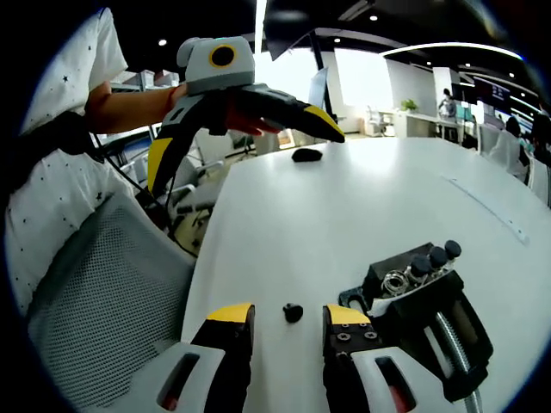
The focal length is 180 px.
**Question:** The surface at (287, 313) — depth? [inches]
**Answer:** 6.1 inches

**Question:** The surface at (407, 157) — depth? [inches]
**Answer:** 18.2 inches

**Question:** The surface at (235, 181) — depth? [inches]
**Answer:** 19.8 inches

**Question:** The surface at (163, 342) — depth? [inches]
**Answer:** 5.6 inches

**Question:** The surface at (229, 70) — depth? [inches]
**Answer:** 5.5 inches

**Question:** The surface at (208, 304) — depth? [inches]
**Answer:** 7.3 inches

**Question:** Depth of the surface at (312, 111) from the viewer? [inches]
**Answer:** 5.8 inches

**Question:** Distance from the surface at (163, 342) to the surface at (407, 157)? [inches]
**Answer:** 27.9 inches

